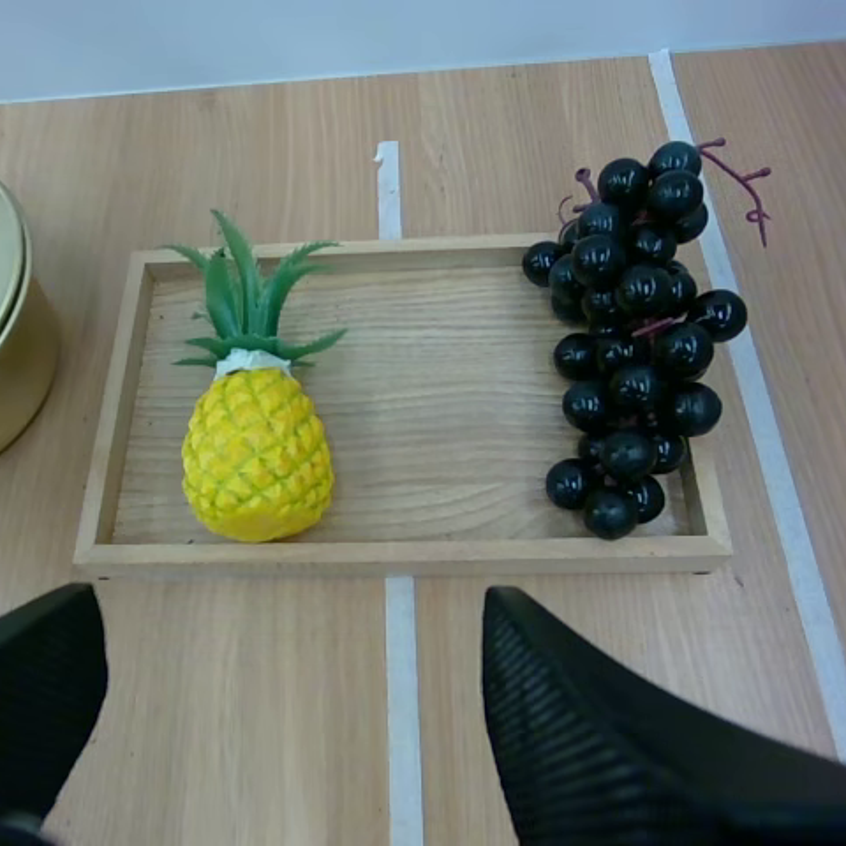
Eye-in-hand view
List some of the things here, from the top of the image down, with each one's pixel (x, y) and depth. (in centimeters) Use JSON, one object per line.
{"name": "black grape bunch", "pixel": [637, 397], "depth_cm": 26.3}
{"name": "wooden tray", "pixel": [439, 404], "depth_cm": 31.4}
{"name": "yellow toy pineapple", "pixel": [256, 459], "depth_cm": 24.7}

